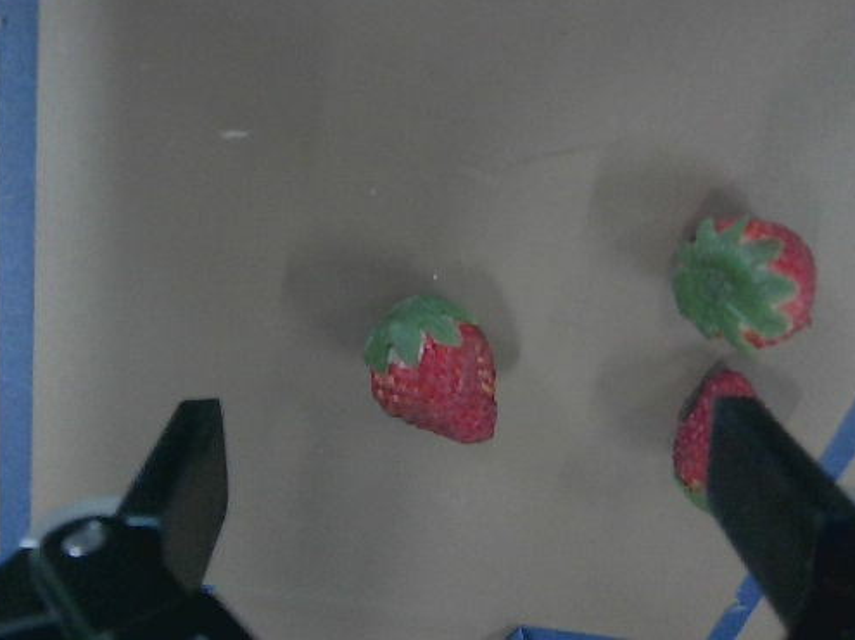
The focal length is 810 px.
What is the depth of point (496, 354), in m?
0.22
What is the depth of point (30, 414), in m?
0.23
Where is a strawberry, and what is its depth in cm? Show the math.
Location: (429, 354)
Edge pixels: (430, 297), (430, 430)
Apparent size = 430 - 297 = 133 px
Actual size ≈ 3.2 cm
Depth = focal length * actual size / apparent size = 810 * 3.2 / 133 = 19.5 cm
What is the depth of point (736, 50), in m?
0.18
